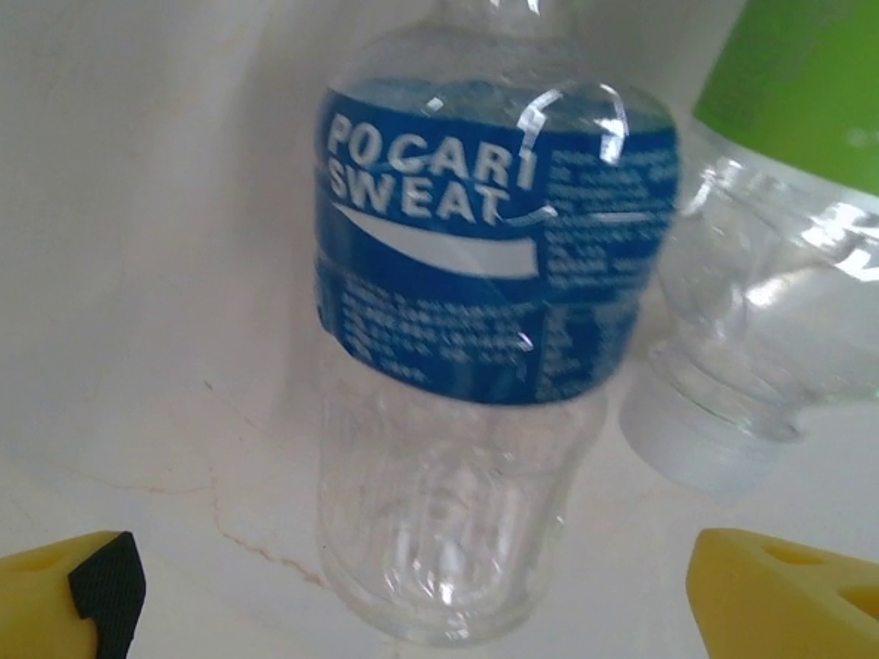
> Put a dot at the midpoint of the blue-labelled Pocari Sweat bottle at (478,284) and the green-labelled bottle at (775,210): is the blue-labelled Pocari Sweat bottle at (478,284) to the dot's right or left?
left
> Drag the green-labelled bottle at (775,210) horizontally toward the nearest side edge of the frame. Which of its sides is at the back, left or right?
left
> Relative to the blue-labelled Pocari Sweat bottle at (478,284), does the green-labelled bottle at (775,210) belong to the foreground or the background of the shot?
the background
> Using a depth slice that isolates whichever of the blue-labelled Pocari Sweat bottle at (478,284) and the green-labelled bottle at (775,210) is nearer, would the slice exclude the green-labelled bottle at (775,210)?
yes
